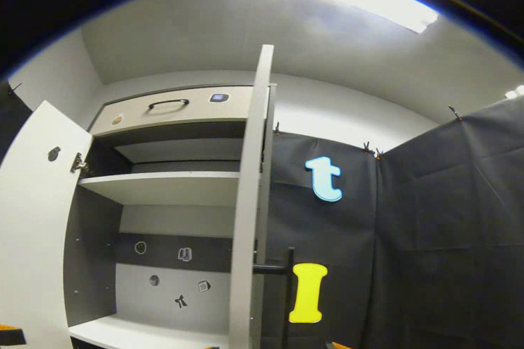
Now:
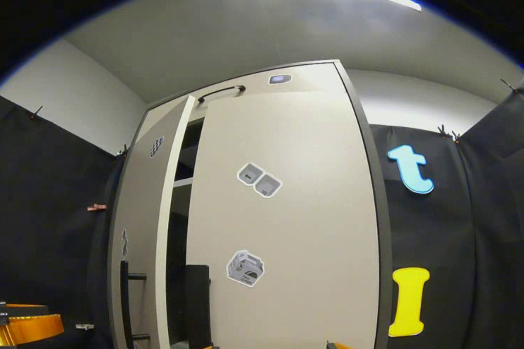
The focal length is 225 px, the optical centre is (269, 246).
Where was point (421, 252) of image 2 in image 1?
[320, 251]
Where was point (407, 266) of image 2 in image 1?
[306, 262]
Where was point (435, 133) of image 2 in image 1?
[358, 149]
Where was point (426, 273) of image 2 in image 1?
[324, 270]
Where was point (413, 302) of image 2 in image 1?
[311, 293]
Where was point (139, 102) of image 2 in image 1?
[97, 87]
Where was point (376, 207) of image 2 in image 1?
[261, 212]
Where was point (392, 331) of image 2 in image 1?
[292, 318]
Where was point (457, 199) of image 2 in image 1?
[363, 209]
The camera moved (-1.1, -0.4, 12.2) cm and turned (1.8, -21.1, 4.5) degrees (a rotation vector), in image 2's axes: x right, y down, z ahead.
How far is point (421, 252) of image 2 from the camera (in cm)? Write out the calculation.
Match in image 1: (320, 251)
Lens distortion: too large to triangulate
Estimated depth: about 77.5 cm
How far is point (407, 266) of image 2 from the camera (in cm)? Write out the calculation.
Match in image 1: (306, 262)
Lens distortion: too large to triangulate
Estimated depth: about 78.5 cm
